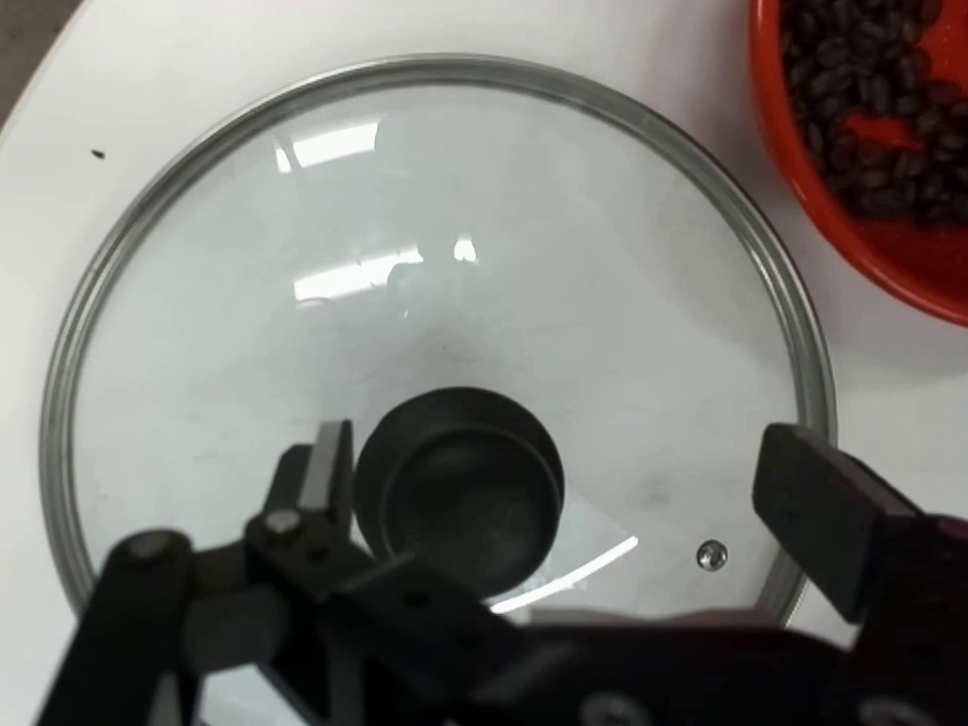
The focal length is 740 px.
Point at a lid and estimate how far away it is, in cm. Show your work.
Position in the image: (450, 223)
Edge pixels: (63, 328), (821, 341)
Span in the image = sqrt((821 - 63)**2 + (341 - 328)**2) = 758 px
True span ~ 23.6 cm
Distance from the camera = focal length * true span / span in the image = 740 * 23.6 / 758 = 23.0 cm
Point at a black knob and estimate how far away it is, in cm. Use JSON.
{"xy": [459, 477], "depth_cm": 18.3}
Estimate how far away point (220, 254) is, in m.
0.22
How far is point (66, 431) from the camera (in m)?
0.23
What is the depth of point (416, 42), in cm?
22.0
